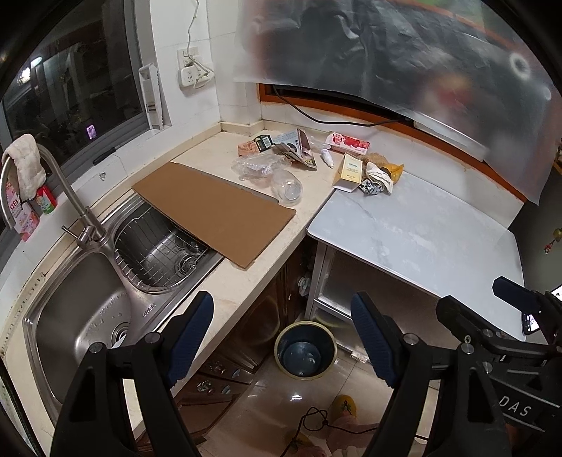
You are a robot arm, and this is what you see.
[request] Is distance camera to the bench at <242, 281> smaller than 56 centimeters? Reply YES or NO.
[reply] YES
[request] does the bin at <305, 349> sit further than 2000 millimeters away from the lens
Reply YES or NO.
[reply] NO
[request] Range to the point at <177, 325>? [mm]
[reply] 81 millimeters
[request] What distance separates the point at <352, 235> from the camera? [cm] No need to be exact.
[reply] 41 centimeters
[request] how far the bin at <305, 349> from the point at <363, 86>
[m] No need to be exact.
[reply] 1.03 meters
